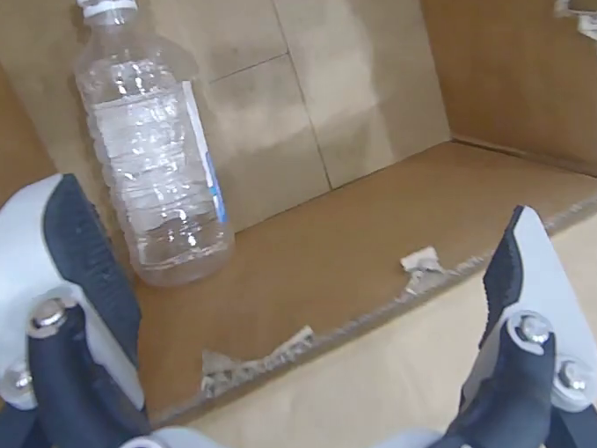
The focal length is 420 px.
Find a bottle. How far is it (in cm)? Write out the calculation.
Position in the image: (144, 123)
Endpoints: (93, 140), (197, 112)
Span in pixels = √((197 - 93)² + (140 - 112)²) = 108 px
Actual span ≈ 6.2 cm
Distance = focal length × actual span / span in pixels = 420 × 6.2 / 108 = 24.1 cm
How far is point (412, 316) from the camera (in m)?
0.189
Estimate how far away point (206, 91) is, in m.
0.292
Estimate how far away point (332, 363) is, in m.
0.184
